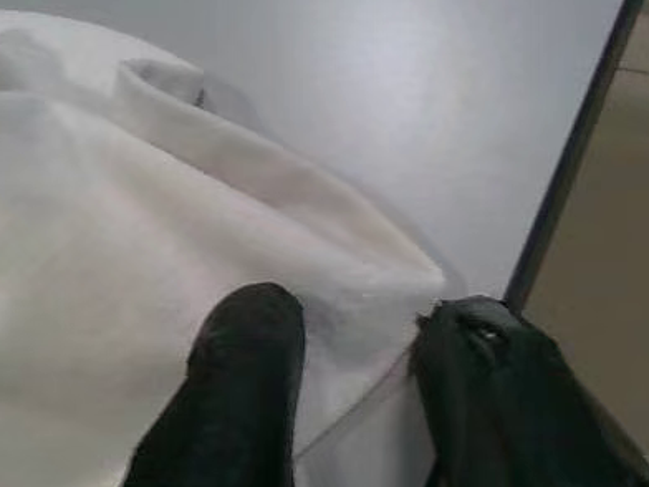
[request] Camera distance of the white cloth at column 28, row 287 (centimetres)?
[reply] Somewhere near 10.4 centimeters.
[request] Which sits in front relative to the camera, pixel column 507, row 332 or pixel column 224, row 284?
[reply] Should be pixel column 507, row 332.
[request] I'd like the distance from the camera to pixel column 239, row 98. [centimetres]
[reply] 14.6 centimeters from the camera.
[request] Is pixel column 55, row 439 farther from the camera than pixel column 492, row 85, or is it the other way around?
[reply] Pixel column 492, row 85, it's more distant.
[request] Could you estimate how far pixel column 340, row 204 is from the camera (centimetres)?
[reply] 11.5 centimeters or so.
